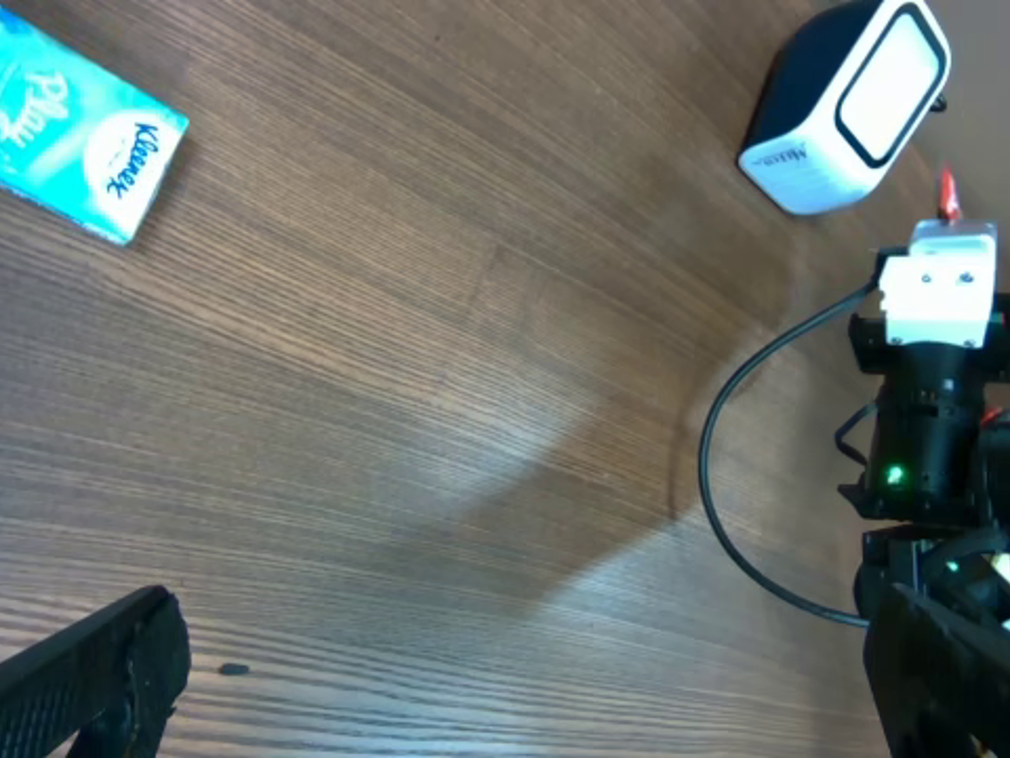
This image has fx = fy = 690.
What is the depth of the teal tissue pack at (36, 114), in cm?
23.2
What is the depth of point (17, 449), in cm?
25.5
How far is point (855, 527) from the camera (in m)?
0.620
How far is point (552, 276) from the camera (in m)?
0.389
